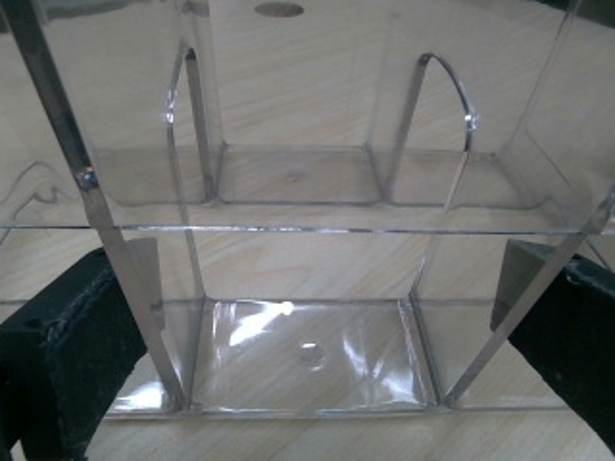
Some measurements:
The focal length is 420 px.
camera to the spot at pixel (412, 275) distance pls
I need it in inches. 6.9 inches.
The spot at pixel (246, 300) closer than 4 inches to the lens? No.
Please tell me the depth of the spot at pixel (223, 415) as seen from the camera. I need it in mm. Approximately 128 millimetres.
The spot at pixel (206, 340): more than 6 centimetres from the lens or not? Yes.
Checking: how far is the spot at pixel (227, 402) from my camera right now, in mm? The spot at pixel (227, 402) sits about 132 millimetres away.
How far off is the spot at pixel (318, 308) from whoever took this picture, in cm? That's 16.0 centimetres.
